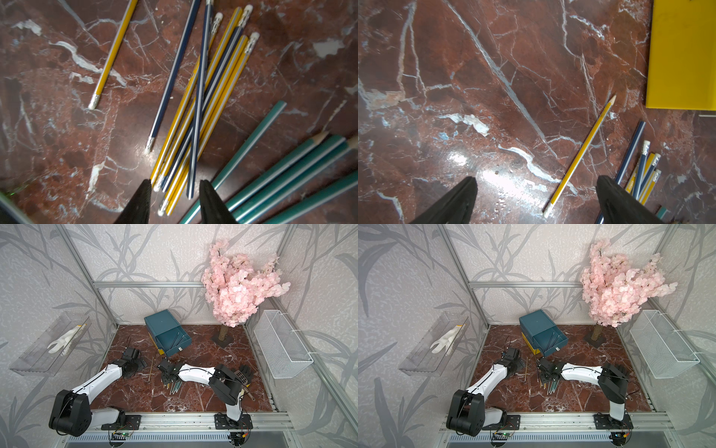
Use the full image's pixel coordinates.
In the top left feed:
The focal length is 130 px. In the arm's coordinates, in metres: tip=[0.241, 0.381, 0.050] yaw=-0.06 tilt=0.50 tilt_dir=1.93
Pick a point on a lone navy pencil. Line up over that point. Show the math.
Lone navy pencil: at (172, 77)
Going straight down, the gripper lands at: (182, 165)
Error right in the picture ≈ -0.012 m
Error up in the picture ≈ 0.084 m
Picture right, in the arm's axes = (cos(yaw), sin(yaw)) = (cos(-0.06), sin(-0.06)) = (0.998, -0.060)
Picture up, in the arm's axes = (-sin(yaw), cos(yaw)) = (0.060, 0.998)
Move = error right × picture right + error up × picture up = -0.012 × (0.998, -0.060) + 0.084 × (0.060, 0.998) = (-0.007, 0.085) m
Target = tip + move = (0.241, 0.381) + (-0.007, 0.085) = (0.234, 0.466) m
Distance to move = √((-0.007)² + 0.085²) = 0.085 m
Lined up before moving (within 0.02 m)? 0.085 ≥ 0.02, so no
